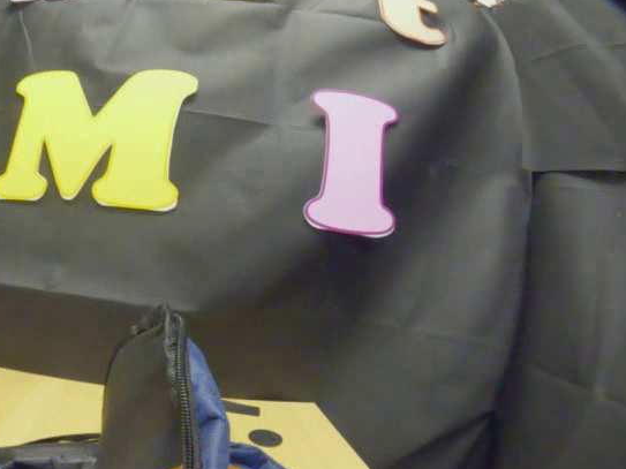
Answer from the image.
Distance of point (243, 352) from camera < 400 millimeters? Reply YES or NO.
NO.
How far into the scene is point (488, 388), counting from the camera? I need it in millimeters. No need to be exact.
713
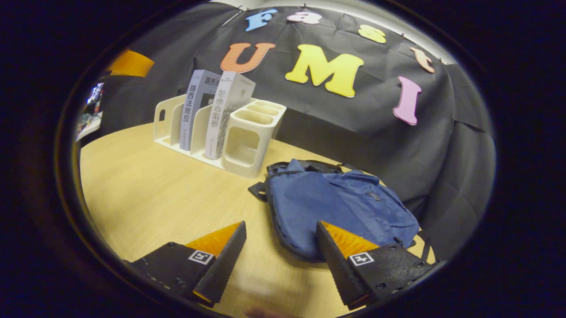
Distance of point (362, 91) from camera < 1000 millimeters? Reply YES or NO.
YES.
How far into the scene is point (337, 77), counting from the camera? I need it in millimeters. No need to be exact.
536
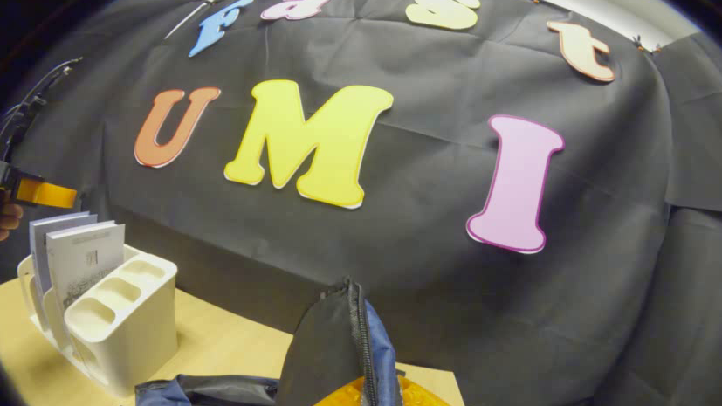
Distance of point (156, 226) from camera < 400 millimeters? Reply YES or NO.
NO.
How far into the scene is point (211, 125), counting from the camera? I need it in millimeters. No need to be exact.
696
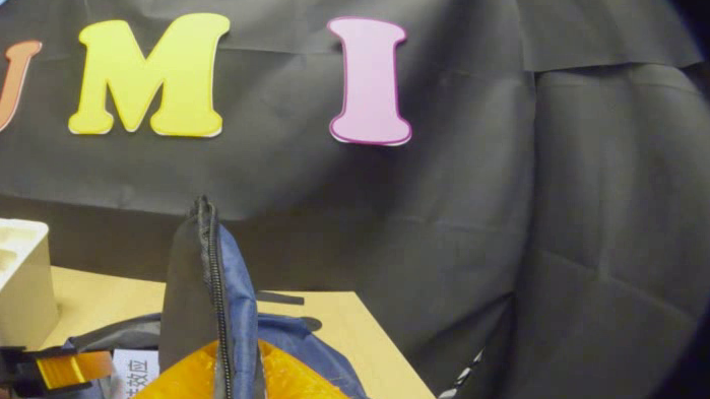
Distance of point (99, 53) from camera < 300 millimeters? Reply YES or NO.
NO.
How far into the scene is point (5, 113), counting from the camera? I need it in millimeters. No need to be exact.
445
